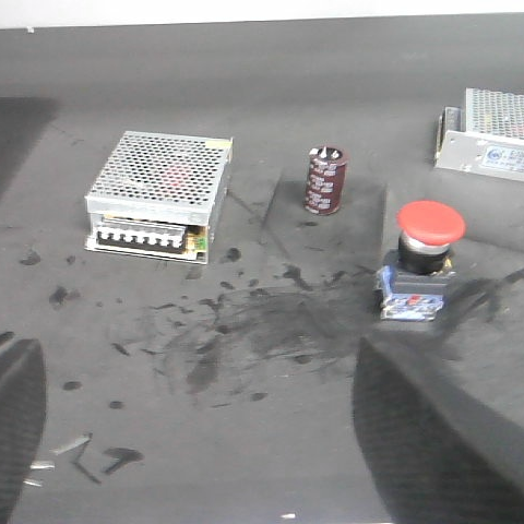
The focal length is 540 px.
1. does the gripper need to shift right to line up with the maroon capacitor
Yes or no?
yes
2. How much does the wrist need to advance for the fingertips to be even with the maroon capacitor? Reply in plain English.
31.6cm in the pointing direction.
